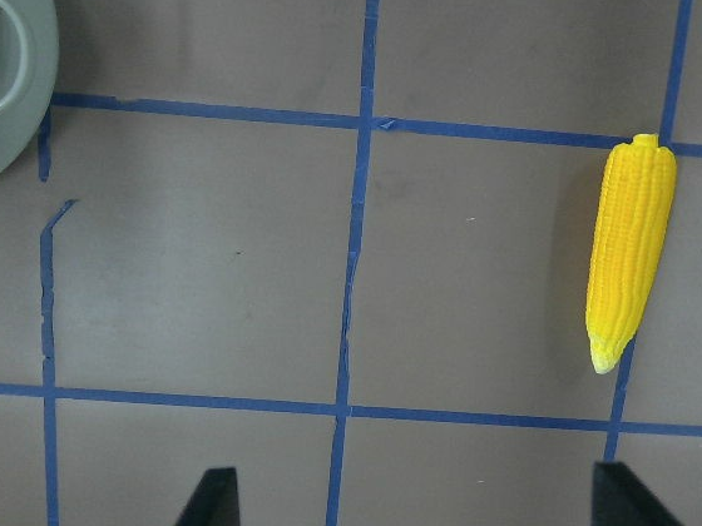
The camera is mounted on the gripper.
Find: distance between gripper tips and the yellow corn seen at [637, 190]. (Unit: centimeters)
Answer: 33.9
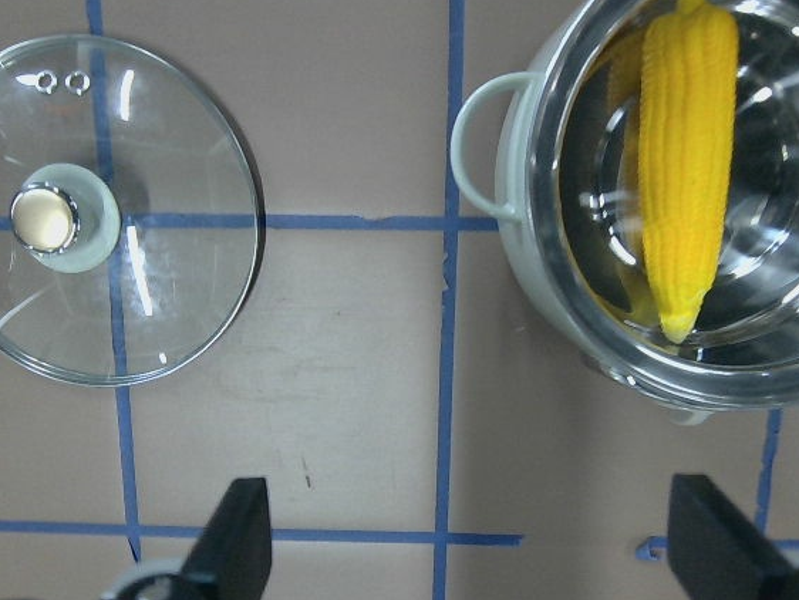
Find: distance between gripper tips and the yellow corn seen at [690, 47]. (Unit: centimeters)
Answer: 29.6
